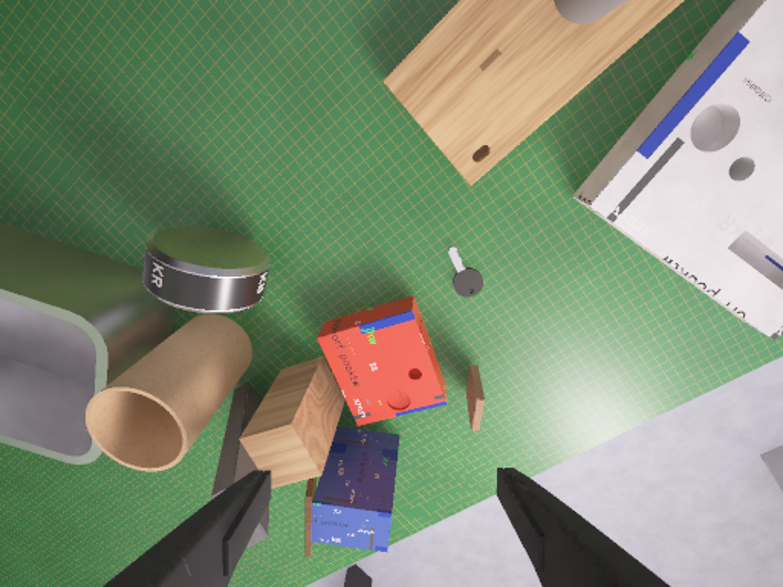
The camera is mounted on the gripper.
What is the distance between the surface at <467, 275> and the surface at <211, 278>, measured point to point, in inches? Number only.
7.5

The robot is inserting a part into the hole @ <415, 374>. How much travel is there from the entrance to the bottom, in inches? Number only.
0.3

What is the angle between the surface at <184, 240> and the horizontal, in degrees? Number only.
90

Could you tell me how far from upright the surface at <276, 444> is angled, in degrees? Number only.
90

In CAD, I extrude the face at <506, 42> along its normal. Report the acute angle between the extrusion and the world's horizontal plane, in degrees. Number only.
89

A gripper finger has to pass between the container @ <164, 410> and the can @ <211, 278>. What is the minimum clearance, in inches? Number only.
1.8

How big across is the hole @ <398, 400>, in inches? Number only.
0.8

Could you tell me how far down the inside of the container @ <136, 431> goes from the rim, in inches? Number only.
4.5

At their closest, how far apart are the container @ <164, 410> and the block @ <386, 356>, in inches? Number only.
2.9

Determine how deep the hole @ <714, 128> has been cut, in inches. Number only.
0.6

